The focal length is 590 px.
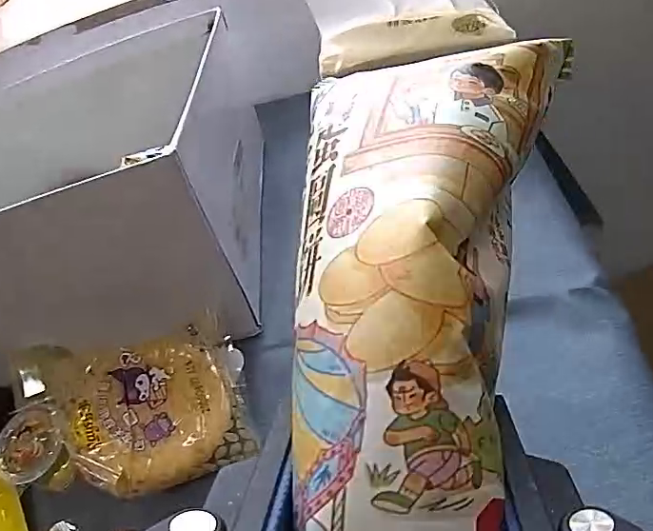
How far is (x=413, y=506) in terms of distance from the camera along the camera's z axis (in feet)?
0.260

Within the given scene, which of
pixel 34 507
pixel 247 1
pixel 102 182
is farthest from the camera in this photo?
pixel 247 1

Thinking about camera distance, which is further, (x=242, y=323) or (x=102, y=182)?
(x=242, y=323)

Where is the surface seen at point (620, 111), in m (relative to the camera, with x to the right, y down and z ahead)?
(0.297, -0.159, 0.531)

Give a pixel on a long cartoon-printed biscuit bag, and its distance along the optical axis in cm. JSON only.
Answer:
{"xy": [412, 330], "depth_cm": 9.1}

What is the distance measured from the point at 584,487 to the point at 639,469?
2.5 centimetres

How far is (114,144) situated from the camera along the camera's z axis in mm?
443

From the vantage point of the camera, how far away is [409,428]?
84 millimetres

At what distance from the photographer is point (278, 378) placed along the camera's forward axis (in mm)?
294

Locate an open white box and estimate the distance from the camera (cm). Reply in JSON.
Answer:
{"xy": [55, 216], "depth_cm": 25.1}

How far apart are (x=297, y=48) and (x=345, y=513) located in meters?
0.473

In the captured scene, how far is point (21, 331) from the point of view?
0.301m

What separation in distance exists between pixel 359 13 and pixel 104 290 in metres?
0.256

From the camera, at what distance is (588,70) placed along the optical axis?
1.646 ft

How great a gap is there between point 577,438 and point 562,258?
0.111 meters

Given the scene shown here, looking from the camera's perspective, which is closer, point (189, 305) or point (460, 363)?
point (460, 363)

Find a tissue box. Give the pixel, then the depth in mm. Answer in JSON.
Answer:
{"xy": [398, 26], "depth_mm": 382}

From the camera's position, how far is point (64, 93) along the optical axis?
0.414m

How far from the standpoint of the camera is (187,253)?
10.80 inches

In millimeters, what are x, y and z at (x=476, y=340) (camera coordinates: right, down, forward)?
(25, 12, 94)
